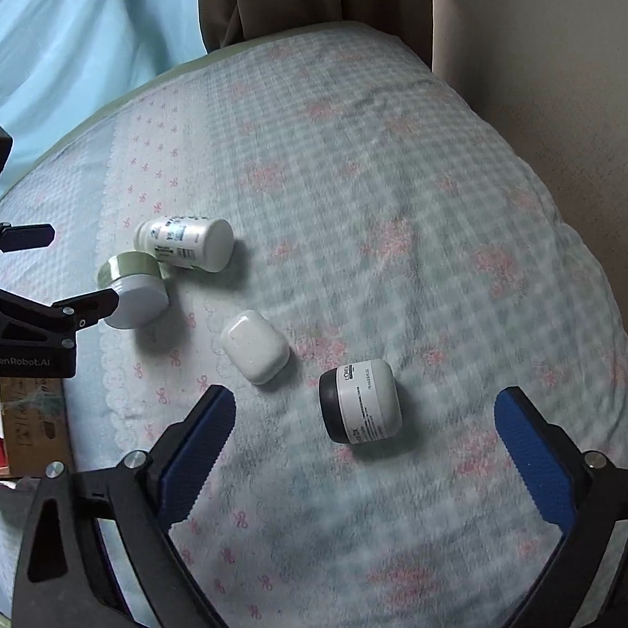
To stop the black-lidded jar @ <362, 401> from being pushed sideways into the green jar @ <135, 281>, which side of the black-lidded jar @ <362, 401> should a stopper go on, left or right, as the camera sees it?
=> Left
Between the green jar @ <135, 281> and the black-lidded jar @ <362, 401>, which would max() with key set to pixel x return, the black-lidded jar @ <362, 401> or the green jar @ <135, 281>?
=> The black-lidded jar
